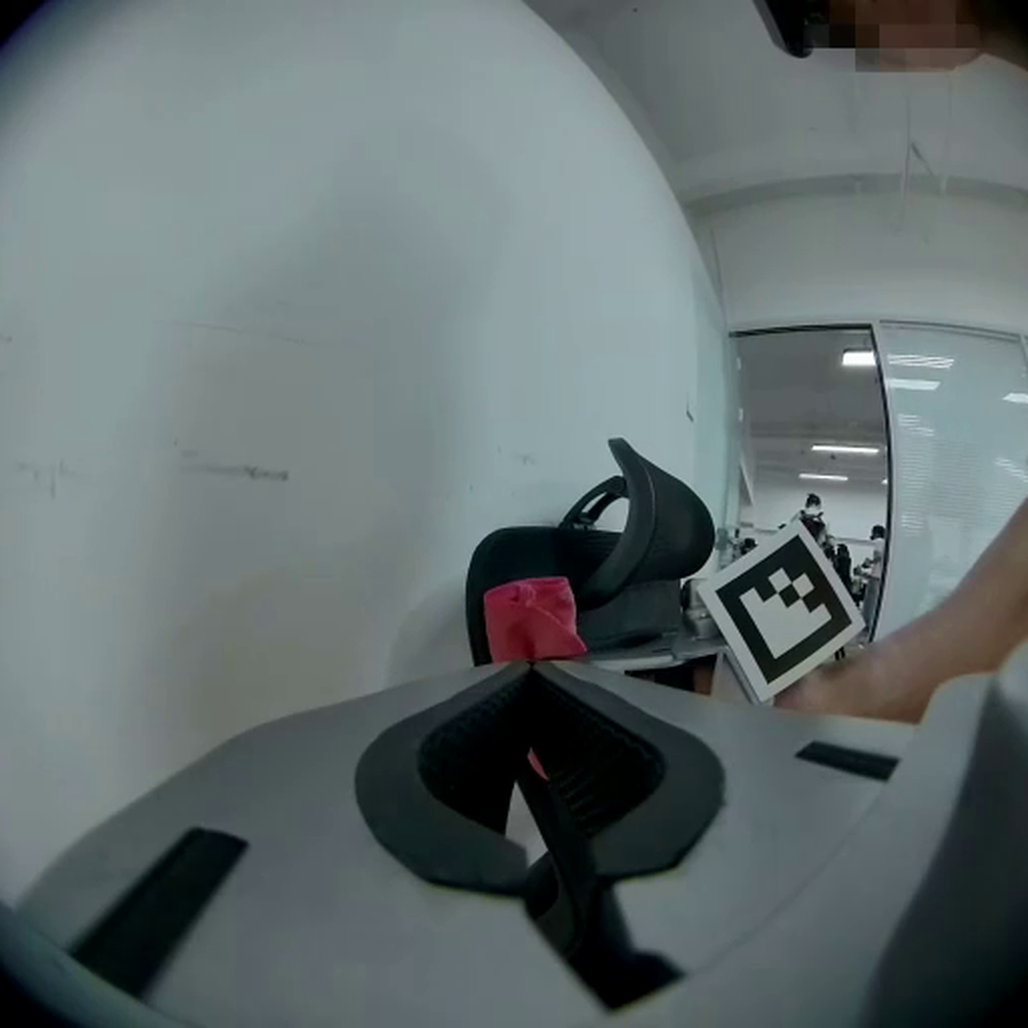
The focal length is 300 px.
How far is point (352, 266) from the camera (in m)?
0.200
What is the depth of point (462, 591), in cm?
31.2
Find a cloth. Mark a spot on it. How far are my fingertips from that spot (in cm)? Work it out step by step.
Where the fingertips would meet: pixel (548, 651), depth ≈ 11.0 cm
Cloth: pixel (531, 619), depth ≈ 19.1 cm
Forward = object depth - fingertip depth = 19.1 - 11.0 = 8.1 cm
Right of the fingertips ≈ -0.6 cm
Down from the fingertips ≈ 1.6 cm
Distance = sqrt(forward^2 + right^2 + down^2) = sqrt(8.1^2 + (-0.6)^2 + 1.6^2) = 8.3 cm
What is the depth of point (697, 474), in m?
1.020
